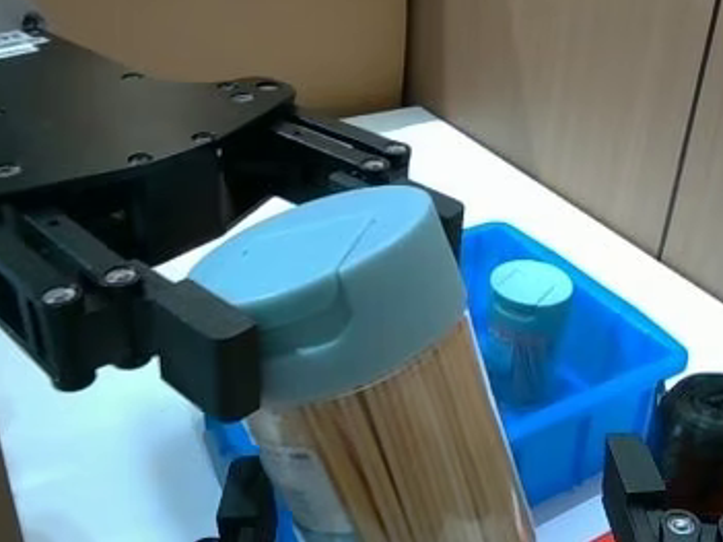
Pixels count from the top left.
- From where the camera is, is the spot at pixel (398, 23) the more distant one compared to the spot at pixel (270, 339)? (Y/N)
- Y
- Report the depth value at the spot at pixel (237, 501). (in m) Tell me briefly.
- 0.15m or so.
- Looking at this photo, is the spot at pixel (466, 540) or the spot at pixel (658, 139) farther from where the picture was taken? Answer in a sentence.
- The spot at pixel (658, 139) sits farther back.
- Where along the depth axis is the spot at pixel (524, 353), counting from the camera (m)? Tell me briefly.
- 0.48m from the camera.
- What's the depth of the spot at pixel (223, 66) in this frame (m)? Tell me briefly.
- 0.81m or so.
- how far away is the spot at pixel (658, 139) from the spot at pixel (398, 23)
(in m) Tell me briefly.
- About 0.36m.
